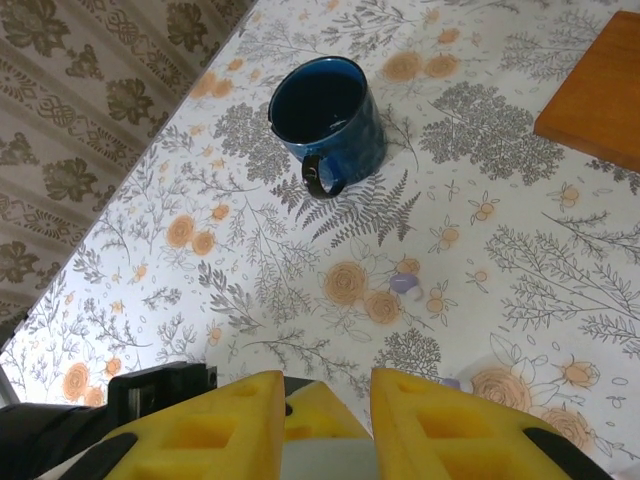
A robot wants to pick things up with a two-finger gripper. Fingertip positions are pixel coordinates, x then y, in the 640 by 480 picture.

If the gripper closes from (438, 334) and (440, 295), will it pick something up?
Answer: No

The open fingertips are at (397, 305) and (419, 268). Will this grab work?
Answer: Yes

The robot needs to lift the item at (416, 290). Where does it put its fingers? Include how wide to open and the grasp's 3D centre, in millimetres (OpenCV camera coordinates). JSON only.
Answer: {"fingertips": [[406, 265], [407, 312]], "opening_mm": 41, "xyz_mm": [69, 40, 323]}

